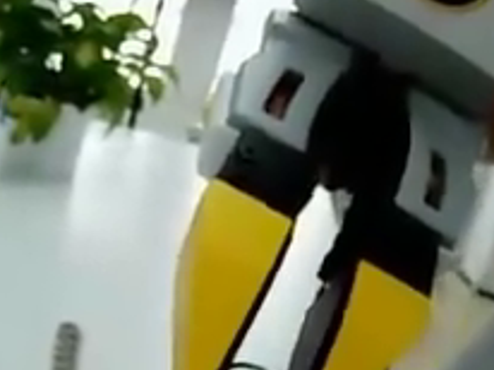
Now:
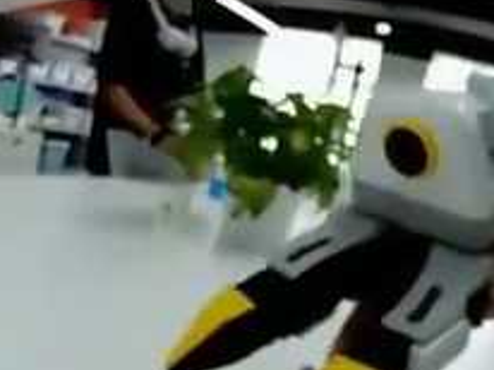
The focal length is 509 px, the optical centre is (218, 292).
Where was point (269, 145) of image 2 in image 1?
[55, 62]
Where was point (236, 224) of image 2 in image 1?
[17, 151]
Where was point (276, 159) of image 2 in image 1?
[63, 77]
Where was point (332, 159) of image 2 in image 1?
[122, 73]
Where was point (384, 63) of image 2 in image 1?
out of view
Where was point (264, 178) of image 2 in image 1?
[47, 99]
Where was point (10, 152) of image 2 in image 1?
out of view
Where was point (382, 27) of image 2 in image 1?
out of view
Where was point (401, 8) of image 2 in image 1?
out of view
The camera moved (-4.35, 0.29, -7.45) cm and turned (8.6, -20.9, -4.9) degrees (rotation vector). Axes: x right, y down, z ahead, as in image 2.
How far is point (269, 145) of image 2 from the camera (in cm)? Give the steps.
Same point in image 1: (55, 62)
Lens distortion: too large to triangulate
Depth by eye ≈ 85.9 cm
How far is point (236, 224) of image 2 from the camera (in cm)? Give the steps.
Same point in image 1: (17, 151)
Lens distortion: too large to triangulate
Depth by eye ≈ 88.4 cm
